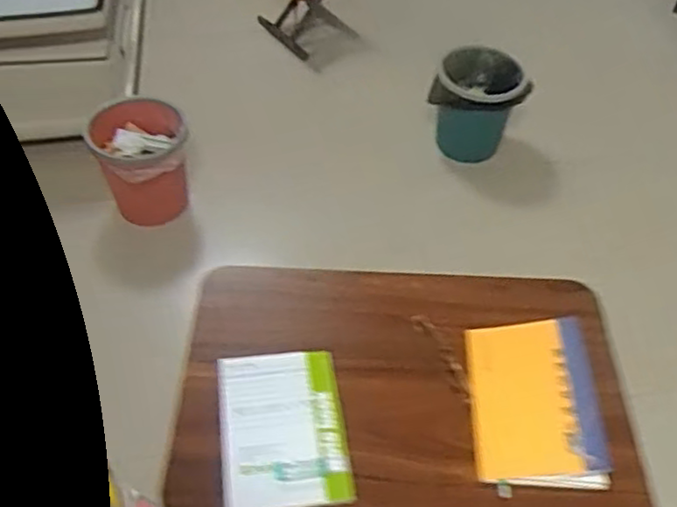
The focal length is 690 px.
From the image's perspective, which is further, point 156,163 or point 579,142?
point 579,142

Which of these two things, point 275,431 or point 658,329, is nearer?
point 275,431

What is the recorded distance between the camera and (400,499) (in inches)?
30.38

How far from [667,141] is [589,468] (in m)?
1.755

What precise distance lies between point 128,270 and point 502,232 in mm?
1163

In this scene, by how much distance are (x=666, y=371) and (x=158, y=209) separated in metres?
1.495

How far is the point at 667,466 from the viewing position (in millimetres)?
1472

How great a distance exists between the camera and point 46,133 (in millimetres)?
1883

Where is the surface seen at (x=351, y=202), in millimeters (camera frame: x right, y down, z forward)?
(42, -167, 2271)

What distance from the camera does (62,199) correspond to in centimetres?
181.2

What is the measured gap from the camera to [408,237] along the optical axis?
2287 mm

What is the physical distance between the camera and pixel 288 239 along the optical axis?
2.405 metres

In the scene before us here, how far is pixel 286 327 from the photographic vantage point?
914mm

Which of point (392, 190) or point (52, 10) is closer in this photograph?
point (52, 10)

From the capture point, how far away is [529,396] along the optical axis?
2.710 feet

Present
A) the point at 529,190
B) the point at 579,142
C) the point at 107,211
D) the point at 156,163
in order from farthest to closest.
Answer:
the point at 579,142, the point at 529,190, the point at 107,211, the point at 156,163

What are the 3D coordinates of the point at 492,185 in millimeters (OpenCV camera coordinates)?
(456, -201, 2062)

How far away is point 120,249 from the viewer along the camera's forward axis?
5.801 feet

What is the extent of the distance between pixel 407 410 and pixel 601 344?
0.893 ft

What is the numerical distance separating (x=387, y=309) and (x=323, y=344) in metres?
0.099

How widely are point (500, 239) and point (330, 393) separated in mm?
1502

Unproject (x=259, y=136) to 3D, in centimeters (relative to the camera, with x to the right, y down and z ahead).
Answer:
(-26.6, -39.2, 232.7)

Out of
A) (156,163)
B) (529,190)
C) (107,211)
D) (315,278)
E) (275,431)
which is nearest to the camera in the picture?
(275,431)
